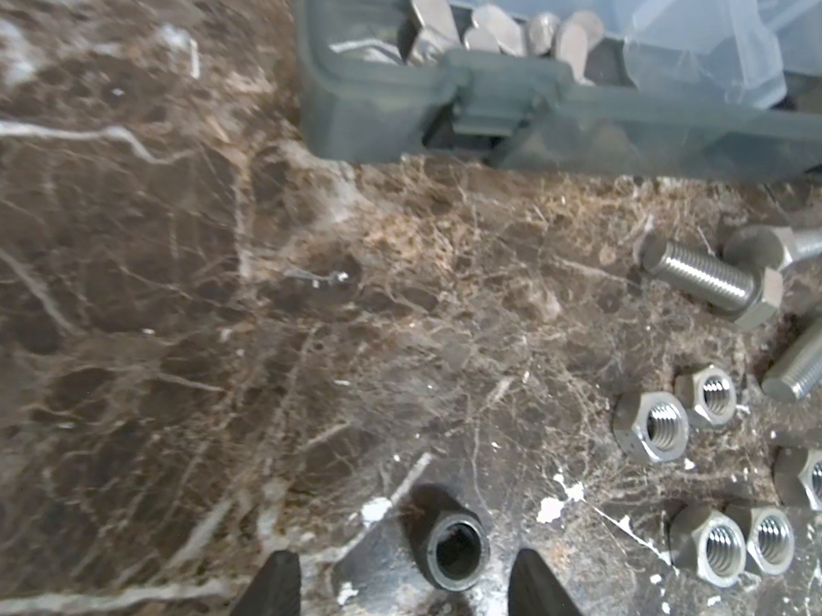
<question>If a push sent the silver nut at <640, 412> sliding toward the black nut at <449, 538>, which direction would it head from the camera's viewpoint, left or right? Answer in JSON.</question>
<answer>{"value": "left"}</answer>
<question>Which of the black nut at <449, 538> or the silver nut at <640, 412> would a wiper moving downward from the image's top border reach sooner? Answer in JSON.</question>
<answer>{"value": "the silver nut"}</answer>
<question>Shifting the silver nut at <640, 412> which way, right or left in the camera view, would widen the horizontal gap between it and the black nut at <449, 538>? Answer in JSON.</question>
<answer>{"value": "right"}</answer>
